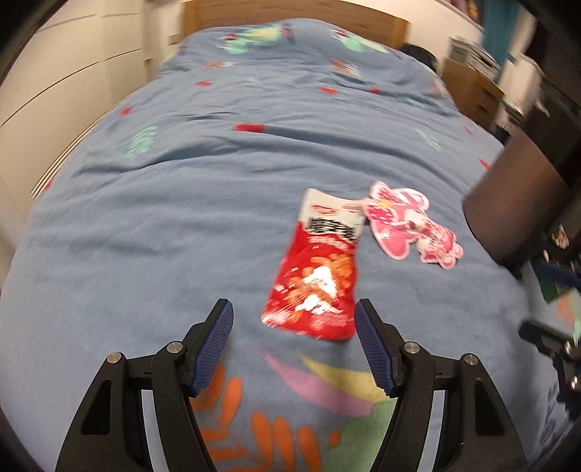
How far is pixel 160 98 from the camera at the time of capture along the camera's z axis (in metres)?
0.42

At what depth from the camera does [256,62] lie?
2.281 feet

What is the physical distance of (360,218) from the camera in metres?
0.20

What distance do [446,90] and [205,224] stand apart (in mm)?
1380

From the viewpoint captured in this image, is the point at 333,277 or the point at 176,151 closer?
the point at 333,277

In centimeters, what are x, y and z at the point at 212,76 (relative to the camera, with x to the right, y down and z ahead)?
(-25.7, -55.1, 53.8)

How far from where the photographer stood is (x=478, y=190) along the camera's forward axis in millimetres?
232

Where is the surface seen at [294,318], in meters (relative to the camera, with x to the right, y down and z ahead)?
(0.002, 0.050, 0.146)

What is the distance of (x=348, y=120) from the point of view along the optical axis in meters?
0.33

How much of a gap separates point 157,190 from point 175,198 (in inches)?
1.12

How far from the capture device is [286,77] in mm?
486

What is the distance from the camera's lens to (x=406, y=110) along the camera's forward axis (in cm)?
46.4

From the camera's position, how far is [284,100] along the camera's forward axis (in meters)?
0.36

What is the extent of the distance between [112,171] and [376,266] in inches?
13.89

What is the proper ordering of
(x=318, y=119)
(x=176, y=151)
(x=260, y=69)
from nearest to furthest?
(x=176, y=151) < (x=318, y=119) < (x=260, y=69)

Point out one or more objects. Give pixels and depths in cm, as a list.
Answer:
- blue bedspread [182,218]: 18.5 cm
- pink character-shaped packet [406,220]: 19.1 cm

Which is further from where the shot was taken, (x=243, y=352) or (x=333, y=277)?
(x=333, y=277)

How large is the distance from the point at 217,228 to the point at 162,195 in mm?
78
